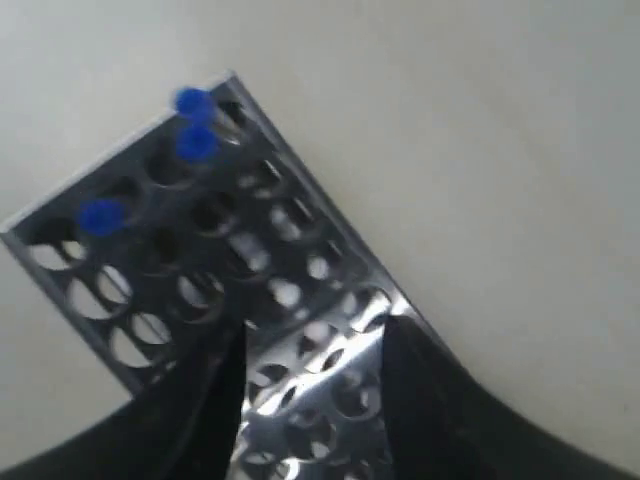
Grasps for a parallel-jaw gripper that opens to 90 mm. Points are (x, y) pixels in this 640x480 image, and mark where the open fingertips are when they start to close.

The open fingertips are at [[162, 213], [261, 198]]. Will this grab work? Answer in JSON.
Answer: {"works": false, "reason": "misses"}

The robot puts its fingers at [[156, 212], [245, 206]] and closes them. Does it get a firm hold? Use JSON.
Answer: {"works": false, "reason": "misses"}

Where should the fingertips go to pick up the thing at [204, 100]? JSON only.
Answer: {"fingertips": [[149, 119], [238, 116]]}

